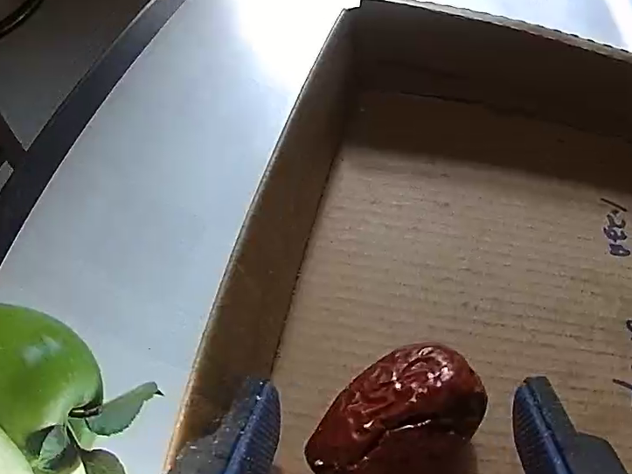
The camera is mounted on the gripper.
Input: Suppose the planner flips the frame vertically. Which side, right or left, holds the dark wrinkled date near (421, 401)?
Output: right
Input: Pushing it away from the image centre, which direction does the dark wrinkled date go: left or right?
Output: right
